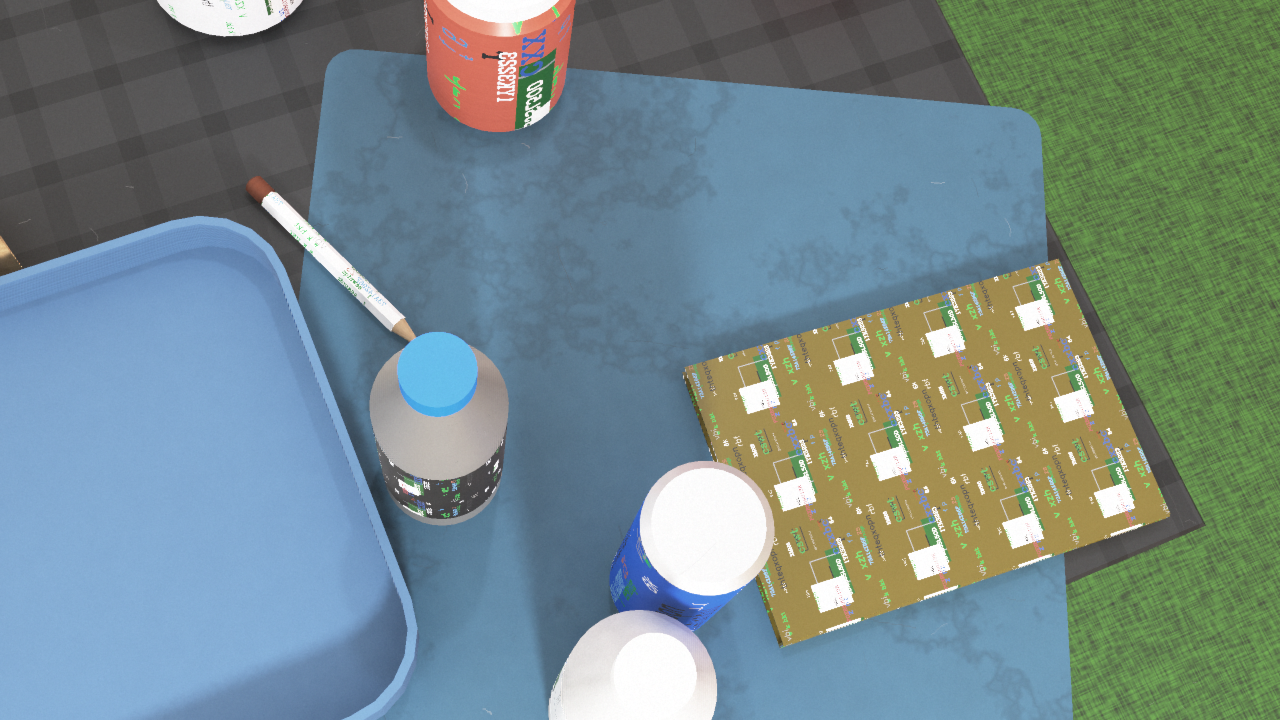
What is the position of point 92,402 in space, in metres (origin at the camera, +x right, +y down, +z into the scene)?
(-0.256, 0.020, 0.688)

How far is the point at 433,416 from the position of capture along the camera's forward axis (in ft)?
1.846

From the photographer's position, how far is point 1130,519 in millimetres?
721

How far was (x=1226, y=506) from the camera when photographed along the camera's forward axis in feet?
5.034

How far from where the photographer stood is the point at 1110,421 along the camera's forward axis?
73.6 cm

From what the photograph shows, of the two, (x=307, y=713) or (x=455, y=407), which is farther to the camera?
(x=307, y=713)

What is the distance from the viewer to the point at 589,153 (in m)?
0.760

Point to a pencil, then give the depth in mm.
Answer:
[329,257], 717 mm

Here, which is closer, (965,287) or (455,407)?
(455,407)

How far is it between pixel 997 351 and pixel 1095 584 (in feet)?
2.739

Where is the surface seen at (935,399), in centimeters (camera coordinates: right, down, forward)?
(14.6, 2.0, 72.9)

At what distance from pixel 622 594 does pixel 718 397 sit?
0.116 m

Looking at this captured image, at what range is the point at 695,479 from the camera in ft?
1.882

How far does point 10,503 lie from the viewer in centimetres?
66.9

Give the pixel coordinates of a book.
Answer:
(926,447)

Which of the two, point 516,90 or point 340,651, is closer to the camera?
point 340,651

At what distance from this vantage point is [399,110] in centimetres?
75.5

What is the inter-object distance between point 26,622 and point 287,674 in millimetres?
117

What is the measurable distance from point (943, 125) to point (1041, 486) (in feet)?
0.664
